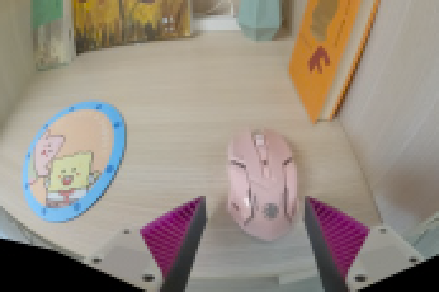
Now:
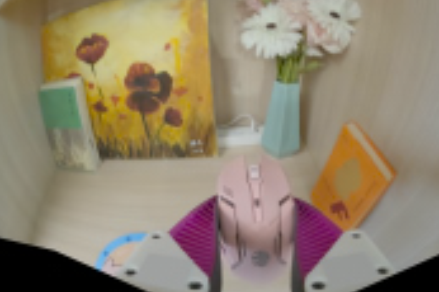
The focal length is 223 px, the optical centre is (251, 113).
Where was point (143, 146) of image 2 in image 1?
[116, 28]
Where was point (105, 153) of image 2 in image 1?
[80, 45]
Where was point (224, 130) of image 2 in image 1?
[201, 17]
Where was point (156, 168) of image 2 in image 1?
[125, 51]
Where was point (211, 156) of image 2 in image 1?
[184, 35]
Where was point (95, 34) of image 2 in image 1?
out of view
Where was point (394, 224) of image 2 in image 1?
[396, 57]
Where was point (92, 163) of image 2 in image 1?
[67, 55]
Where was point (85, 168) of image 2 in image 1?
[59, 62]
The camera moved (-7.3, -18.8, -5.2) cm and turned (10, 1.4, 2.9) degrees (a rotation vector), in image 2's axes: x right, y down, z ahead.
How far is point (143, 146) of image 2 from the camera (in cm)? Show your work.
In image 1: (116, 28)
Lens distortion: too large to triangulate
Depth ≈ 50.3 cm
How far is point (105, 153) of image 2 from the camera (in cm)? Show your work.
In image 1: (80, 45)
Lens distortion: too large to triangulate
Depth ≈ 50.0 cm
